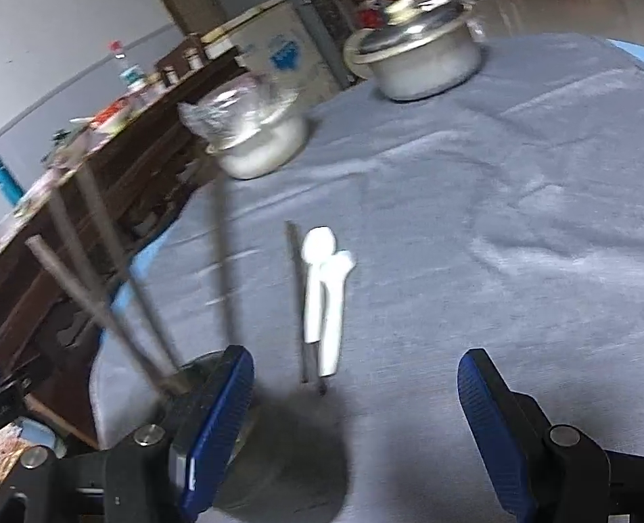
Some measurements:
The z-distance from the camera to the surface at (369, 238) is three hundred eighty-eight millimetres.
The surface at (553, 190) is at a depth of three hundred millimetres.
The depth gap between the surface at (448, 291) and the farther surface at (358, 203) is one hundred fifty-six millimetres.
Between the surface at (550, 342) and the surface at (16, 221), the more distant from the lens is the surface at (16, 221).
